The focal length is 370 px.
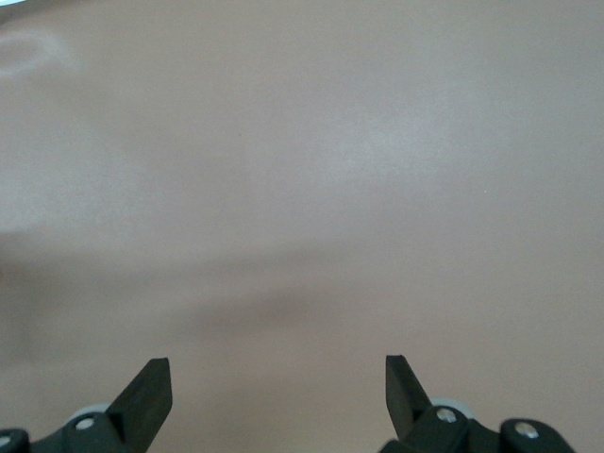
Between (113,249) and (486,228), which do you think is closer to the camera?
(486,228)

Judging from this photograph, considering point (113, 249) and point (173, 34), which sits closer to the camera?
point (173, 34)

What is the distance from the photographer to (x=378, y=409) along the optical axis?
2.127ft

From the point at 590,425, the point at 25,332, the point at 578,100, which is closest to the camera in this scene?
the point at 578,100

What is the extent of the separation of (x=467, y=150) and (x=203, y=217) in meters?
0.460

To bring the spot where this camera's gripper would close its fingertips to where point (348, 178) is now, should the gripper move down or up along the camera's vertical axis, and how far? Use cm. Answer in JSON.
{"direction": "up", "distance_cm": 14.2}

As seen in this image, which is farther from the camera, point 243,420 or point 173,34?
point 243,420

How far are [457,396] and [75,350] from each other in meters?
0.700

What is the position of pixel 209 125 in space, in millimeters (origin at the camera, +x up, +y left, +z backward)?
(175, 163, -624)

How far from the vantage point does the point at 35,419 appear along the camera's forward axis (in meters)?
0.695

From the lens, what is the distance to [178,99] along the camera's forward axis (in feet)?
2.046

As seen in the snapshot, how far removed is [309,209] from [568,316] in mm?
473

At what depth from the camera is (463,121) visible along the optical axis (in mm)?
592

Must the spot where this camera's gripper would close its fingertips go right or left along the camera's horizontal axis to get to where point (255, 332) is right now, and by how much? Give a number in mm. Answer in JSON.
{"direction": "left", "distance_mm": 77}

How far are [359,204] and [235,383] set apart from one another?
0.393 metres

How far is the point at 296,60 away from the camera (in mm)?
603

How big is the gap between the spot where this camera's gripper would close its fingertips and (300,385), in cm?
54.0

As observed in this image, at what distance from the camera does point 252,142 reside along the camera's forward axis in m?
0.621

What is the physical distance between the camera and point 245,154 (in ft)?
2.046

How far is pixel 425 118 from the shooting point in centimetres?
59.7

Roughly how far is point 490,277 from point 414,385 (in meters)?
0.564

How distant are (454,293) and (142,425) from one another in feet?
1.926

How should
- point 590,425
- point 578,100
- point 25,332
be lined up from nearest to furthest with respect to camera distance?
point 578,100, point 590,425, point 25,332

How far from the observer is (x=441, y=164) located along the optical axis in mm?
602

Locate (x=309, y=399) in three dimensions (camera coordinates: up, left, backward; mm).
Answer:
(-310, -9, -656)

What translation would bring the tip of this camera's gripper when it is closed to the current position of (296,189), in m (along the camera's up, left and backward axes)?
(0.126, 0.002, -0.459)

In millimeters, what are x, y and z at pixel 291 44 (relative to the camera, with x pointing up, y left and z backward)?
(303, 22, -601)
